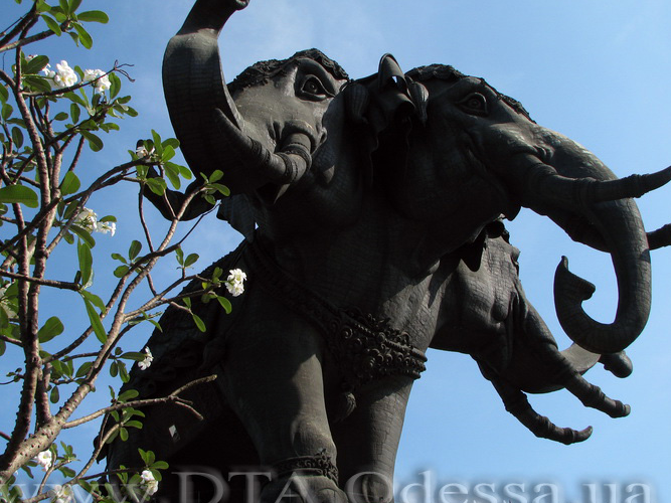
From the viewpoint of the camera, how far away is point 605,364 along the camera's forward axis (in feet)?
18.3

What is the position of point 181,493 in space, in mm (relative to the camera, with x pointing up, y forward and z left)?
(-1171, 4964, 745)

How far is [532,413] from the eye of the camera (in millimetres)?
5686

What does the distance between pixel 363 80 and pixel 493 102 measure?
26.0 inches

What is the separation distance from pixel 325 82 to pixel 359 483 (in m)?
1.91

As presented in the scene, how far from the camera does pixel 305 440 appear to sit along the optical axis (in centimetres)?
441

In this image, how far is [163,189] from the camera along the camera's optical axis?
322 centimetres

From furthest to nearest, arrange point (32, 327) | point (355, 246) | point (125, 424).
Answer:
1. point (355, 246)
2. point (125, 424)
3. point (32, 327)

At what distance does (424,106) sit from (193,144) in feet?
4.69

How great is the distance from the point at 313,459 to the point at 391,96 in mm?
1751

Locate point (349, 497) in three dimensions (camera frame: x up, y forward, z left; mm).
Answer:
(-1111, 4648, -63)

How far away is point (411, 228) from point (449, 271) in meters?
0.37

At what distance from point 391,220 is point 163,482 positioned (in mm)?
1715

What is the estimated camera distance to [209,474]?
500 centimetres

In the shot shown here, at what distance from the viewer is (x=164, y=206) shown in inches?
187

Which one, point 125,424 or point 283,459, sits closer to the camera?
point 125,424

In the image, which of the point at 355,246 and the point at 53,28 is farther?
the point at 355,246

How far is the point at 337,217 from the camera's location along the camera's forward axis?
477 cm

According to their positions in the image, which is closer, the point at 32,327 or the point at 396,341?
the point at 32,327

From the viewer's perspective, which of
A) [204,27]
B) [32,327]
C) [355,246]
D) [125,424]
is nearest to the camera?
[32,327]

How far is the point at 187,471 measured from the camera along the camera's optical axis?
16.4ft

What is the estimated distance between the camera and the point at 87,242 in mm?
2822

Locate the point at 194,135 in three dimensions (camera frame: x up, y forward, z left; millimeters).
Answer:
(455, 3995, 551)
